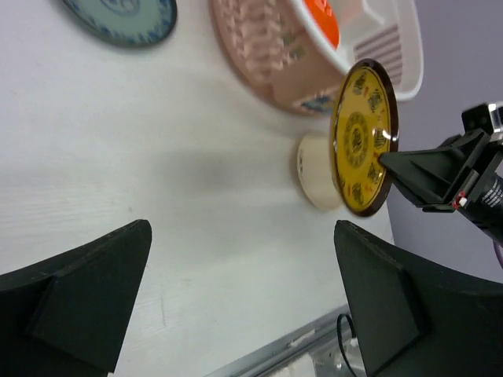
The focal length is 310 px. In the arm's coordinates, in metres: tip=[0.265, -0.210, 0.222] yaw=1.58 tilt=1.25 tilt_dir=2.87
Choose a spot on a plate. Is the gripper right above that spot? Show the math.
Plate: pixel (363, 137)
Where the gripper would land: (111, 252)
Gap right in the image ≈ 0.184 m
Gap up in the image ≈ 0.113 m
Image right, in the arm's axes = (cos(yaw), sin(yaw)) = (cos(1.58), sin(1.58)) = (-0.009, 1.000)
Image up, in the arm's axes = (-sin(yaw), cos(yaw)) = (-1.000, -0.009)
Move = gap right × image right + gap up × image up = 0.184 × (-0.009, 1.000) + 0.113 × (-1.000, -0.009) = (-0.115, 0.183) m
New position = tip + move = (0.265, -0.210) + (-0.115, 0.183) = (0.150, -0.027) m
Length of the move = √((-0.115)² + 0.183²) = 0.216 m
Lined up (within 0.02 m)? 0.216 ≥ 0.02, so no
